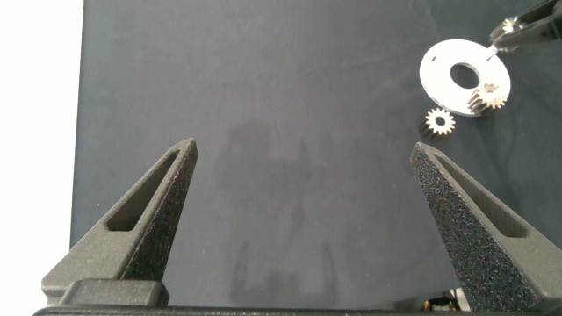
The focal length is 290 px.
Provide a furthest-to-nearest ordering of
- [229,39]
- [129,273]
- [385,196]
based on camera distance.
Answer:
[229,39]
[385,196]
[129,273]

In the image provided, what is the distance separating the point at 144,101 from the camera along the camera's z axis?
437mm

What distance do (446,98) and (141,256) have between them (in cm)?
48.5

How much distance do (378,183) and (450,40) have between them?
0.288m

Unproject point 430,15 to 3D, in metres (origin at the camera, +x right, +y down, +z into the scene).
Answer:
(0.266, -0.253, 0.502)

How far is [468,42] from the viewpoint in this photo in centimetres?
47.8

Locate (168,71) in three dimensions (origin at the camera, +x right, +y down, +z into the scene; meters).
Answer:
(-0.181, -0.138, 0.455)

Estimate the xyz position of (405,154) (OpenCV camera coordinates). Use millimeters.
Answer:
(182, -5, 416)

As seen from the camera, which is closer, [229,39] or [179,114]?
[179,114]

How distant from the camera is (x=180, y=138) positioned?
41.9 cm

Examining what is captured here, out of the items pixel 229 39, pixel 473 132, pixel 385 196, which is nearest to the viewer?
pixel 385 196

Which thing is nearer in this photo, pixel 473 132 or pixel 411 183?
pixel 411 183

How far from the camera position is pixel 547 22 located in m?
0.293

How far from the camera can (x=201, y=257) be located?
14.43 inches

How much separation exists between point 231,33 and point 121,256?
47.7cm

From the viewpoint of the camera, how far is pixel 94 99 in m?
0.436

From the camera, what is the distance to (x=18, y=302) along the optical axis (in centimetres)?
34.6

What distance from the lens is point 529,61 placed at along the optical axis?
1.544ft

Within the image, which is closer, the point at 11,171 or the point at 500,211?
the point at 500,211

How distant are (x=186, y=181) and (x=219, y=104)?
0.338 m

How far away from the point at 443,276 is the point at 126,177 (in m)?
0.443

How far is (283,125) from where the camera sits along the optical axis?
16.88 inches

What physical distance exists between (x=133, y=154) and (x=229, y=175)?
0.470 feet
